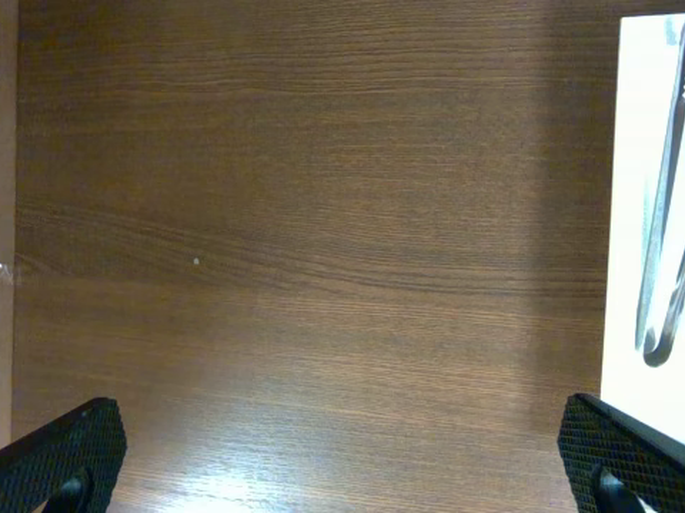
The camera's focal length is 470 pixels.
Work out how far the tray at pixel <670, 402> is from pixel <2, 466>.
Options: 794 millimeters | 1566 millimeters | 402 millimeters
402 millimeters
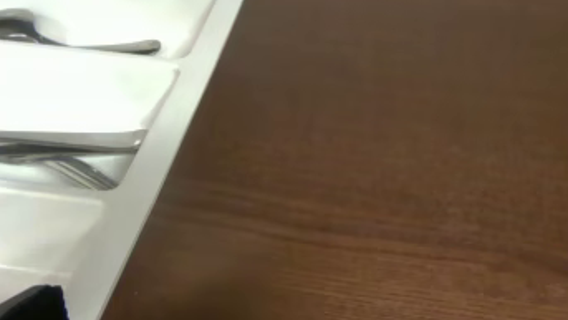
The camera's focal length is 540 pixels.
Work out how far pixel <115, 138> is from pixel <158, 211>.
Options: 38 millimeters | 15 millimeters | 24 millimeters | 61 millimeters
61 millimeters
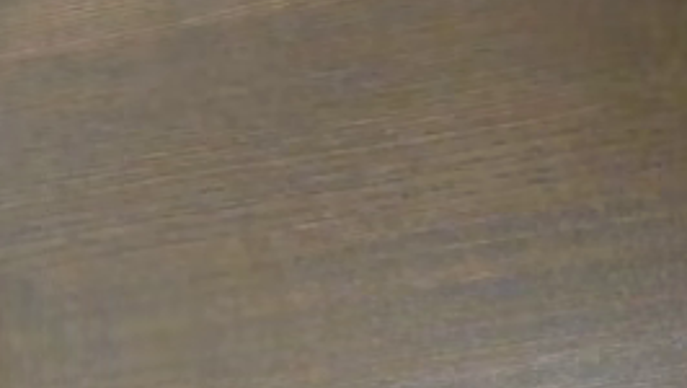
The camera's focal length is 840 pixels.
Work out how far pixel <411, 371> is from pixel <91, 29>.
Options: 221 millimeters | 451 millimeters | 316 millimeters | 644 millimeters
221 millimeters
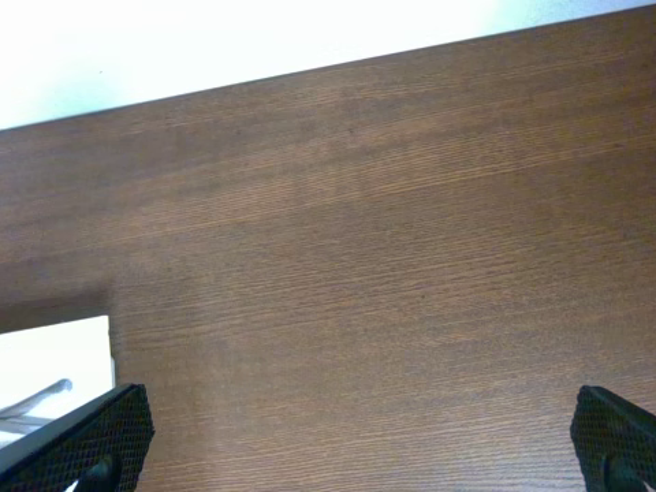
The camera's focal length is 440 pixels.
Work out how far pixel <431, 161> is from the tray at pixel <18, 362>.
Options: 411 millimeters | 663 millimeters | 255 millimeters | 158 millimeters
411 millimeters
